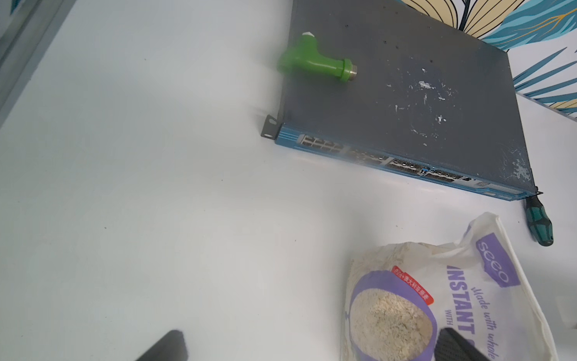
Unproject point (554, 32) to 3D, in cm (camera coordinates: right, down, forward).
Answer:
(50.7, -26.3, 46.1)

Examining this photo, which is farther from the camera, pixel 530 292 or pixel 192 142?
pixel 192 142

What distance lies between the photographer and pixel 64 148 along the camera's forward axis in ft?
0.958

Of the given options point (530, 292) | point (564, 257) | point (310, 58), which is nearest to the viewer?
point (530, 292)

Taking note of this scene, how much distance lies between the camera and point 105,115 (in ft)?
1.027

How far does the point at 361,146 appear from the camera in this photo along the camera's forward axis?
34.1cm

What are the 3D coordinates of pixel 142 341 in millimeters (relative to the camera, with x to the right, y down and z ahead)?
(-138, 144, 253)

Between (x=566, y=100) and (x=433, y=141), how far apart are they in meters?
0.519

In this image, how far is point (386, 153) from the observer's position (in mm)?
348

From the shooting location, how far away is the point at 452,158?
0.375 m

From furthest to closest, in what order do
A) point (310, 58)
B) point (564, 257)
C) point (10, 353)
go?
point (564, 257), point (310, 58), point (10, 353)

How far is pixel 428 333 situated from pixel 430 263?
0.049 metres

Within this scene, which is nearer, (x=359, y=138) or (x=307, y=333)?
(x=307, y=333)

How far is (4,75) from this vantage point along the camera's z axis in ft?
1.025

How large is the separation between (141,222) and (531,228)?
0.607m

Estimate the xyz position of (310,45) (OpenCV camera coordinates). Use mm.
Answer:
(30, -160, 335)

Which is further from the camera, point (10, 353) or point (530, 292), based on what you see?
point (10, 353)

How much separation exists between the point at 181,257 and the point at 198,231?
3.1cm

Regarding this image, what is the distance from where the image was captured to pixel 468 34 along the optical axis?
1.580ft

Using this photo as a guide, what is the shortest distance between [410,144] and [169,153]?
1.043 feet

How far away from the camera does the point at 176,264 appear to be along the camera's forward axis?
28.1cm

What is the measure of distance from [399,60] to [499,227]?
0.331 meters

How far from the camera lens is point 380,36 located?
413 millimetres
